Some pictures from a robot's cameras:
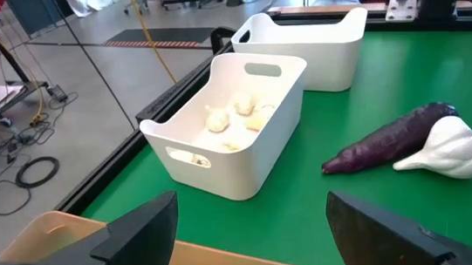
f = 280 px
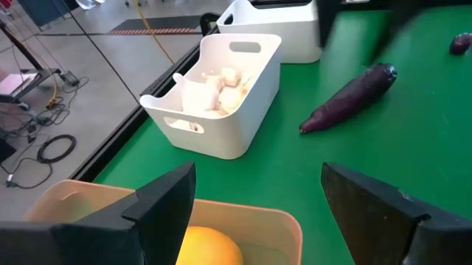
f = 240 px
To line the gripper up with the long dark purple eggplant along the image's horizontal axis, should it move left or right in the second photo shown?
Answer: Right
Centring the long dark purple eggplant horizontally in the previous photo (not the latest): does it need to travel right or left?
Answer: Left
